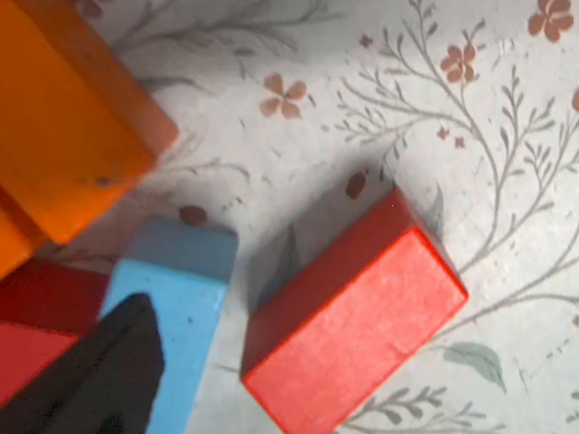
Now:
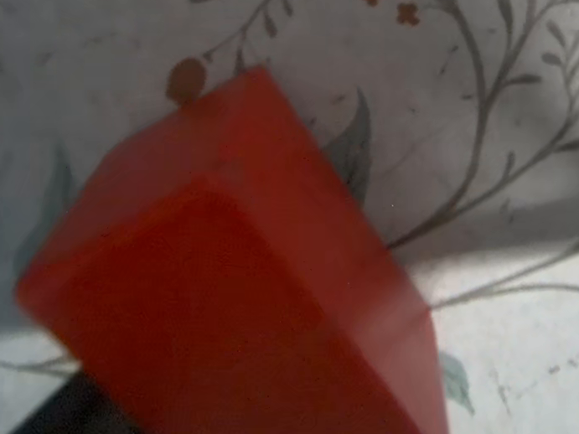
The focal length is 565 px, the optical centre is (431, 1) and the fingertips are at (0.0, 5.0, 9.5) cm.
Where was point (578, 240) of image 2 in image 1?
[553, 265]
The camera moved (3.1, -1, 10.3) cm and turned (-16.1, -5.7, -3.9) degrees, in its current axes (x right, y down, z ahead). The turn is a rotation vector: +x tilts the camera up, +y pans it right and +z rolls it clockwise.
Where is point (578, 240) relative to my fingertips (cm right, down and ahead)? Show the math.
In image 1: (553, 265)
Lens distortion: small, but non-square pixels can throw off triangulation
Estimated depth ≈ 10.8 cm
Right of the camera ≈ 2.8 cm
Down from the camera ≈ 4.3 cm
Offset = (right, down, depth) - fingertips = (2.8, 4.3, 10.8) - (0.0, 5.0, 9.5) = (2.8, -0.7, 1.3) cm
Is that point where the fingertips would close? maybe
